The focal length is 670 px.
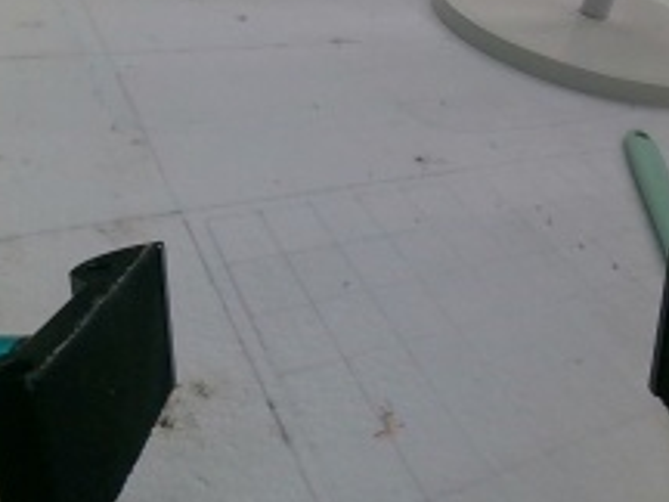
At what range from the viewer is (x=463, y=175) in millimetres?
284

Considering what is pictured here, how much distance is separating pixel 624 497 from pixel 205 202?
0.16 meters

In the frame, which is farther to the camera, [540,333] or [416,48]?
[416,48]

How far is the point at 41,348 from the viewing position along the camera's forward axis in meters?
0.07

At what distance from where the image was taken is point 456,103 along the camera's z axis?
334mm

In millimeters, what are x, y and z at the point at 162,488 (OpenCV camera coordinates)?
(-40, 56, 158)

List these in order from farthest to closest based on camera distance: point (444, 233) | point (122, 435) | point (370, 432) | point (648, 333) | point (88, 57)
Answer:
point (88, 57), point (444, 233), point (648, 333), point (370, 432), point (122, 435)

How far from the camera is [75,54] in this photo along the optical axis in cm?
31.7

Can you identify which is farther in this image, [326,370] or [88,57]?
[88,57]

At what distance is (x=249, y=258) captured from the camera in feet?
0.74

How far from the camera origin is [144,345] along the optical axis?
0.299 ft

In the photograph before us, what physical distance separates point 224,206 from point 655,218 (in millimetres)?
173

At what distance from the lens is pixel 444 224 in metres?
0.25

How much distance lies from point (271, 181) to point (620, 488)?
0.521 feet

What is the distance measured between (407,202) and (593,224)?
0.252ft

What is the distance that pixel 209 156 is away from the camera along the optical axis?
26.7 cm

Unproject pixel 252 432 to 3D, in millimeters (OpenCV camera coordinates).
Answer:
(-21, 47, 173)

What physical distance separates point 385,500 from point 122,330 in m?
0.10

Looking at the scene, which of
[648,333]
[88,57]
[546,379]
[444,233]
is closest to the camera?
[546,379]

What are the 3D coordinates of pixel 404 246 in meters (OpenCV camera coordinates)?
(0.025, -0.002, 0.241)

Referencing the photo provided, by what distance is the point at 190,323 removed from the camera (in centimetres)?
19.9
